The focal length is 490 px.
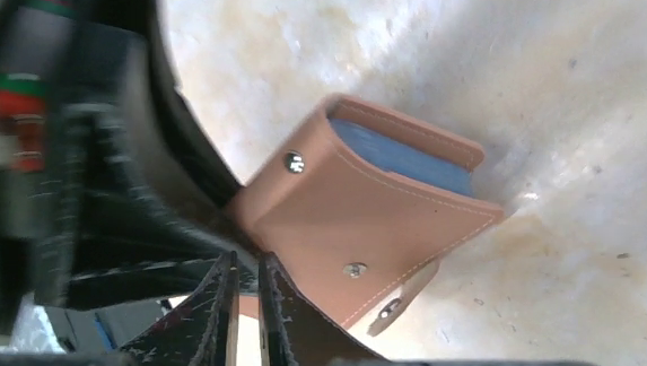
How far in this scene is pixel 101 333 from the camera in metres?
0.307

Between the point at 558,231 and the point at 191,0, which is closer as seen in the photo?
the point at 558,231

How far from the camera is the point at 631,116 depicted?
6.51 inches

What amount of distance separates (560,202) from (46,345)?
0.351 metres

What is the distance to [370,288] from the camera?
195mm

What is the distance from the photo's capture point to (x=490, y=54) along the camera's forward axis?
186 mm

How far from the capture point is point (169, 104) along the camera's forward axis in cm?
13.3

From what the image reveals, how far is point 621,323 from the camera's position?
0.168 meters

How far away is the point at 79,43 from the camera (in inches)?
3.50

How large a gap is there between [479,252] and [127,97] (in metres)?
0.144

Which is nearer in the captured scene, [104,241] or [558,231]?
[104,241]

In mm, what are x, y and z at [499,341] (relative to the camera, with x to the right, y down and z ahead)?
(64, 59, 187)

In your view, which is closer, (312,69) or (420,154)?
(420,154)

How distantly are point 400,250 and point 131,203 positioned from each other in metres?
0.094

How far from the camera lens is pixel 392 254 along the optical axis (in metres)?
0.177

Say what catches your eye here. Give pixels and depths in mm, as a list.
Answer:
- card holder [359,218]: 156 mm

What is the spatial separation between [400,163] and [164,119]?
7.0cm

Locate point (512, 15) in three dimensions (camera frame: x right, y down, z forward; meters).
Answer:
(0.065, -0.059, 0.182)
